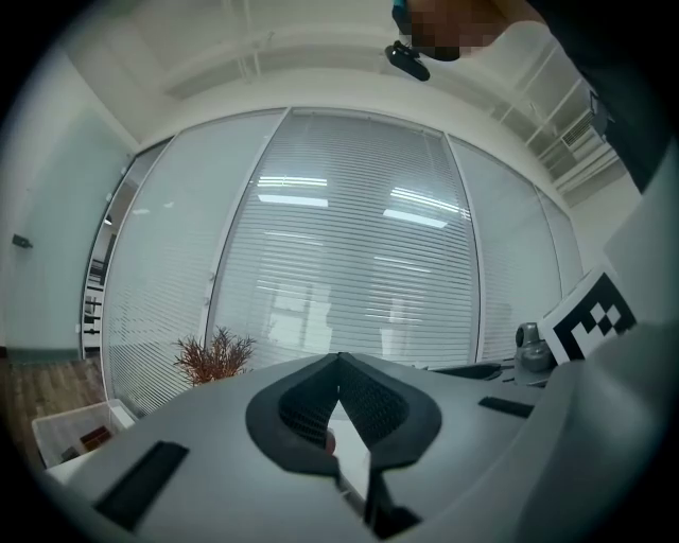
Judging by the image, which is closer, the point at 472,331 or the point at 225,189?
the point at 472,331

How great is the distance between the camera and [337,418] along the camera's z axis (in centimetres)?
43.6

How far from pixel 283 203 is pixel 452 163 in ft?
3.280

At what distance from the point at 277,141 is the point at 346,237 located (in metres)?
0.706

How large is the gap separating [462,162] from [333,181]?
0.878 metres

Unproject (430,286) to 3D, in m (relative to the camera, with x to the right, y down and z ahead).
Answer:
(0.358, 0.055, 0.581)

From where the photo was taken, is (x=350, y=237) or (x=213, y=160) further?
(x=213, y=160)

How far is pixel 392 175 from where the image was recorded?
686mm

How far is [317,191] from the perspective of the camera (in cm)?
64.1

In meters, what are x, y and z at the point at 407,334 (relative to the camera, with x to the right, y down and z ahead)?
(0.251, 0.227, 0.541)

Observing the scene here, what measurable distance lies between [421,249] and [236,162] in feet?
3.331

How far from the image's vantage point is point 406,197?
661mm

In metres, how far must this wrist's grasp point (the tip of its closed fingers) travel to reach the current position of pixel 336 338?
0.452

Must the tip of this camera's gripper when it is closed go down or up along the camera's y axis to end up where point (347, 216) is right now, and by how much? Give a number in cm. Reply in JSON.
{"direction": "up", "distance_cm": 27.9}

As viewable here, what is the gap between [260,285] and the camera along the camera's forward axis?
0.548 meters

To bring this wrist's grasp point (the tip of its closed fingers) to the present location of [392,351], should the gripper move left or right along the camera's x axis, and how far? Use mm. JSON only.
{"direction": "right", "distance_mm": 180}

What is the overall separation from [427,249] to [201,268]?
3.074 ft

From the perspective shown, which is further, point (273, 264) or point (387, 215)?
point (387, 215)

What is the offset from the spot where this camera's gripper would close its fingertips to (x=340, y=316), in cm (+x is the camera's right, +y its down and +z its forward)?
(-0.6, 9.8, 43.4)

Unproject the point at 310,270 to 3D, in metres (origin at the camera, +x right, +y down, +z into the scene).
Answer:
(-0.105, -0.007, 0.570)

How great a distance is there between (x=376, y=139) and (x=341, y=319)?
0.971m

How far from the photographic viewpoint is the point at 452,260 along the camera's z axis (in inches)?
24.01

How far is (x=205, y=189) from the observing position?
622 mm

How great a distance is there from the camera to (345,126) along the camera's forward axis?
0.763 m

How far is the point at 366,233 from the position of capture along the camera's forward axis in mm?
611
